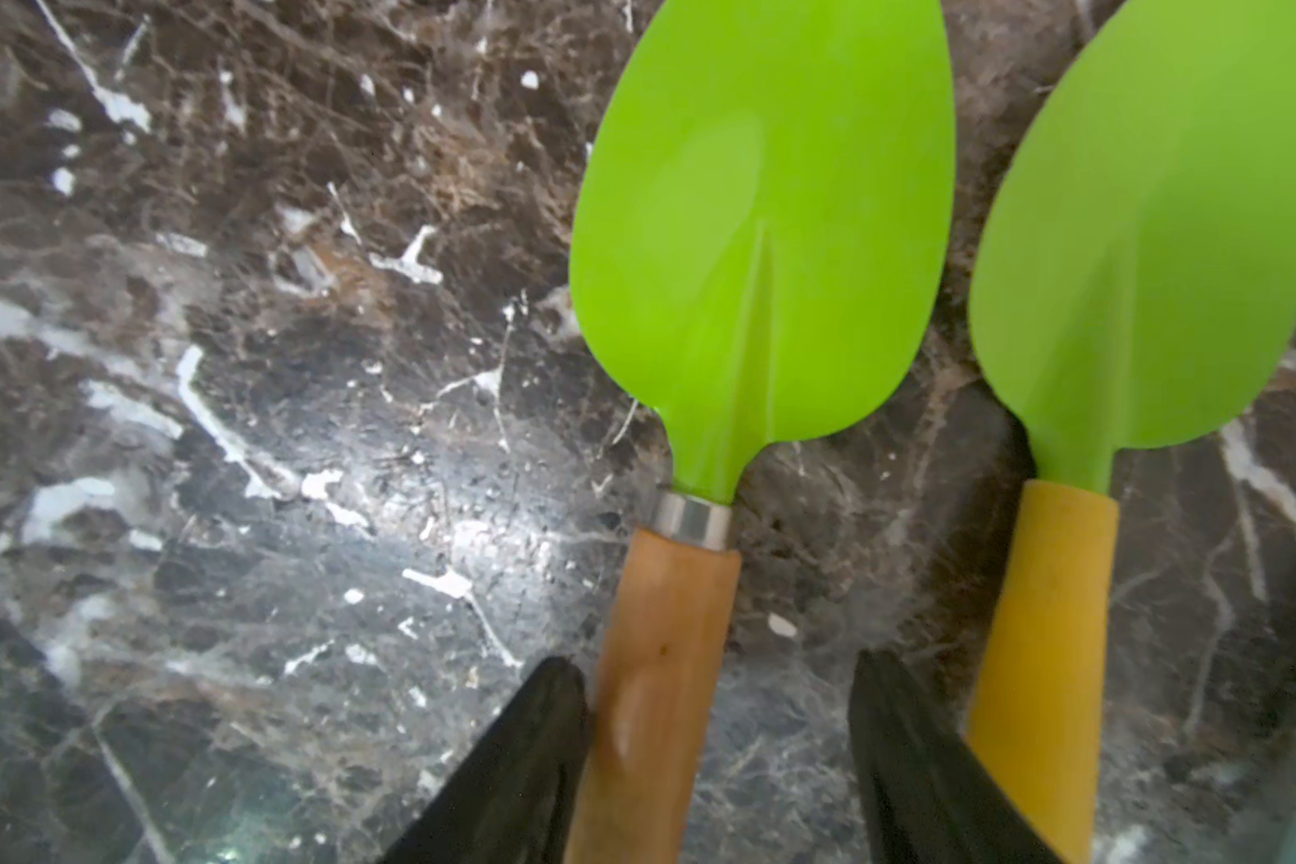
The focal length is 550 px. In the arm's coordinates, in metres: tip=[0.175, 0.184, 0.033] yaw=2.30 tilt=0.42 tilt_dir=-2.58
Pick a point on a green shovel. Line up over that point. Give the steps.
Green shovel: at (762, 205)
Going straight down, the gripper lands at: (722, 675)
Error right in the picture ≈ 0.009 m
Error up in the picture ≈ 0.079 m
Picture right, in the arm's axes = (cos(yaw), sin(yaw)) = (cos(2.30), sin(2.30)) = (-0.666, 0.746)
Picture up, in the arm's axes = (-sin(yaw), cos(yaw)) = (-0.746, -0.666)
Move = error right · picture right + error up · picture up = 0.009 · (-0.666, 0.746) + 0.079 · (-0.746, -0.666) = (-0.065, -0.046) m
Goal = tip + move = (0.175, 0.184) + (-0.065, -0.046) = (0.110, 0.138) m
Length of the move = √((-0.065)² + (-0.046)²) = 0.080 m
Already lined up (within 0.02 m)? 0.080 ≥ 0.02, so no
